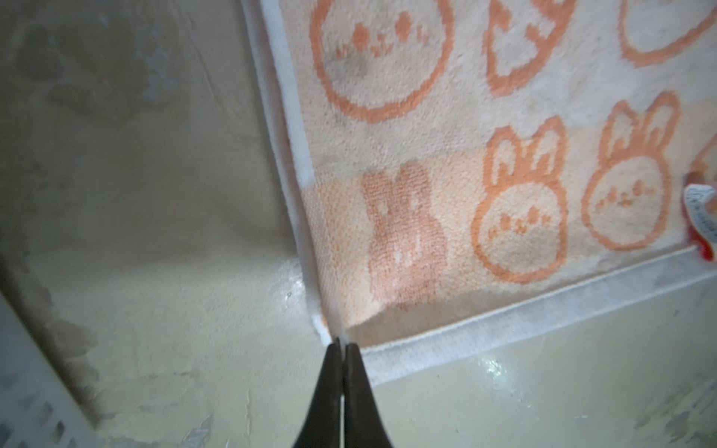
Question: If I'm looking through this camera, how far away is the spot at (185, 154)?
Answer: 95 millimetres, roughly.

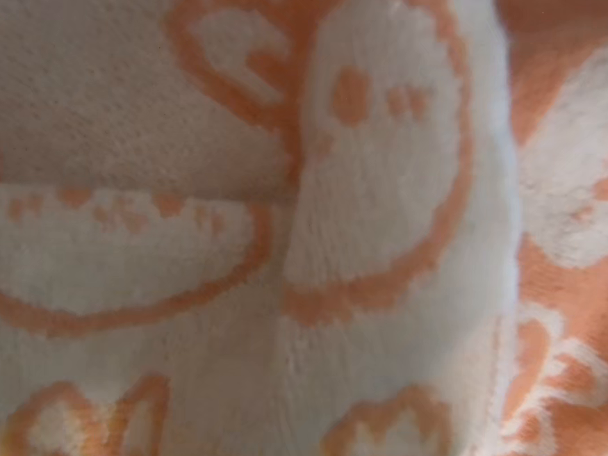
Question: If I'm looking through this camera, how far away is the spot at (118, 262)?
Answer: 88 millimetres, roughly.

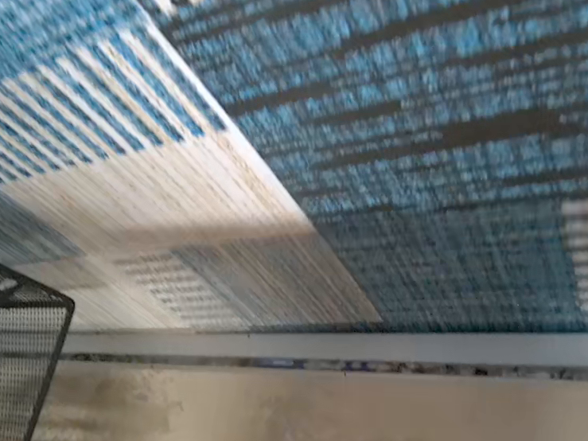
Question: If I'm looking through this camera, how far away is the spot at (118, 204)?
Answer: 375 millimetres, roughly.

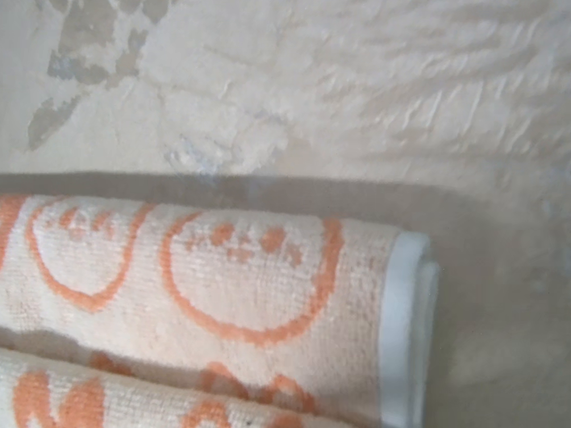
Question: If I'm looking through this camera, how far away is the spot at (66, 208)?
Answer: 130 millimetres, roughly.

